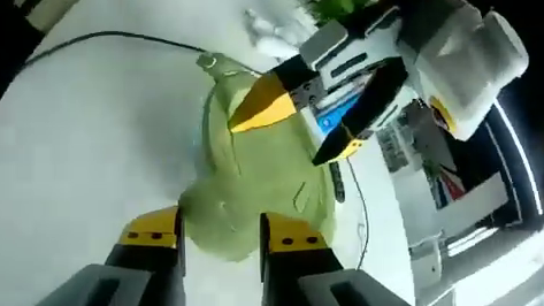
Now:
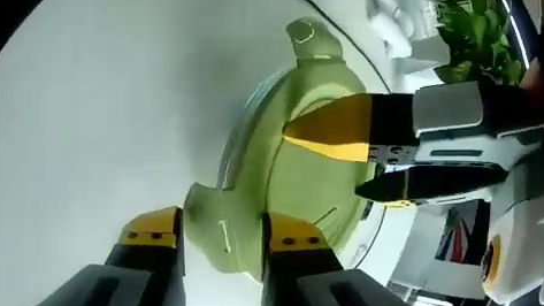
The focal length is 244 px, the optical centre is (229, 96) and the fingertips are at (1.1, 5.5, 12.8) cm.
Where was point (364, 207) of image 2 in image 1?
[332, 177]
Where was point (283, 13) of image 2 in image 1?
[186, 66]
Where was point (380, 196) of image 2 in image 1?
[333, 151]
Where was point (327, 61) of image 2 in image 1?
[236, 74]
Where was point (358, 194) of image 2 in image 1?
[317, 164]
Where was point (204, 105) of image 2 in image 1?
[159, 150]
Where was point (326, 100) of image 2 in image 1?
[246, 92]
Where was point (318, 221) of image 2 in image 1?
[294, 200]
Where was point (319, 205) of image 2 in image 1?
[289, 184]
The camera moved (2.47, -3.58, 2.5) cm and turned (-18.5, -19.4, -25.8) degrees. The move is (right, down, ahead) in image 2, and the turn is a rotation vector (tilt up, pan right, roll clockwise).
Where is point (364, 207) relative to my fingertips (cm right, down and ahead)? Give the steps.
Match in image 1: (332, 177)
Lens distortion: too large to triangulate
Estimated depth ≈ 18.6 cm
Right of the camera ≈ 12.6 cm
Down from the camera ≈ 10.4 cm
Offset = (right, down, depth) - fingertips = (12.6, 10.4, 18.6) - (1.1, 5.5, 12.8) = (11.5, 4.9, 5.8) cm
Would closing now pinch that exact spot? no
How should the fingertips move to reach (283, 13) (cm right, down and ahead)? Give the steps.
Match in image 1: (186, 66)
Lens distortion: too large to triangulate
Estimated depth ≈ 23.3 cm
Right of the camera ≈ 5.5 cm
Down from the camera ≈ -8.5 cm
Offset = (right, down, depth) - fingertips = (5.5, -8.5, 23.3) - (1.1, 5.5, 12.8) = (4.4, -14.0, 10.5) cm
Would closing now pinch that exact spot? no
